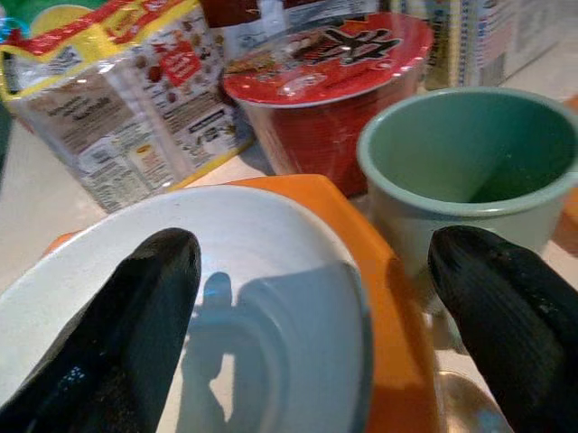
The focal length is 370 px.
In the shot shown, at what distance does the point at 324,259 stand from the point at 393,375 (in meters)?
0.041

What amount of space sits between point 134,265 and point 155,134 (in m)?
0.225

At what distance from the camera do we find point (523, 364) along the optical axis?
67 mm

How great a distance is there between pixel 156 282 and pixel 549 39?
0.379 m

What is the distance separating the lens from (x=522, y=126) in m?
0.158

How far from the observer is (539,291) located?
0.214 ft

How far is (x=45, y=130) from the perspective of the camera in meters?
0.240

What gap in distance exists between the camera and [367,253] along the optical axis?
0.128m

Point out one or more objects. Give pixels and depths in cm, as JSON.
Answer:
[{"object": "green cup", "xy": [470, 166], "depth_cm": 18.6}]

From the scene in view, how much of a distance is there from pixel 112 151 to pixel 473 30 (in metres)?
0.273

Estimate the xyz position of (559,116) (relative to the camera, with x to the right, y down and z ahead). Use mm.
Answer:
(104, -37, 142)

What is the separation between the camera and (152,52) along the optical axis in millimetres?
249

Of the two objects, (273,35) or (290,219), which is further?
(273,35)

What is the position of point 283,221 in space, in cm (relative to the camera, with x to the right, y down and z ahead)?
(-0.3, 0.3, 14.5)

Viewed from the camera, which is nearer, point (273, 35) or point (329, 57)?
point (329, 57)

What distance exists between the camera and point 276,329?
15.5 cm

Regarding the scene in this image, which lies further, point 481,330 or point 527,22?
point 527,22

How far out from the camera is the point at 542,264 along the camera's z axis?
0.072 metres
